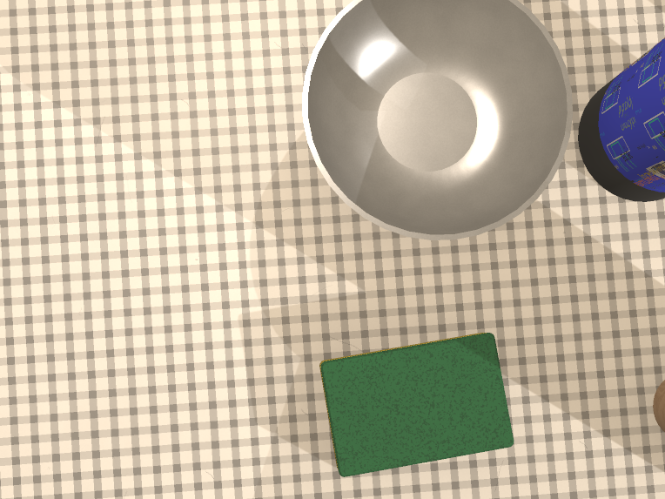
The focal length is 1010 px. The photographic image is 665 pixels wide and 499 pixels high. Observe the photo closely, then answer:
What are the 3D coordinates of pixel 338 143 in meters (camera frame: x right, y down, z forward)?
(0.003, -0.060, 0.571)

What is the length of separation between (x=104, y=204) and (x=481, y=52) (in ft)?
0.77

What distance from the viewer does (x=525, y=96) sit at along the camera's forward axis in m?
0.58

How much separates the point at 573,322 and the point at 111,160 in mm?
284

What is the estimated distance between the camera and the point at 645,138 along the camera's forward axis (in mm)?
497

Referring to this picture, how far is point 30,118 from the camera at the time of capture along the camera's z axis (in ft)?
1.91

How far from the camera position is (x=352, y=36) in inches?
22.33

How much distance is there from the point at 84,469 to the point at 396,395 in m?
0.18

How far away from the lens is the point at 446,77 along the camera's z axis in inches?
23.26

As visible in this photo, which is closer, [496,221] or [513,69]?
[496,221]

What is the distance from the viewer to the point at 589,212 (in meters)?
0.59

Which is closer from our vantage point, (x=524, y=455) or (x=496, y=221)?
(x=496, y=221)

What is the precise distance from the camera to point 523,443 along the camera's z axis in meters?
0.58

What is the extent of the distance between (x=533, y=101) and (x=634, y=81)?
0.268 ft

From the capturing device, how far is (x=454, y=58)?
59.0 cm

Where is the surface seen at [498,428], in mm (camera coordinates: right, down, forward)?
(91, 98, 551)
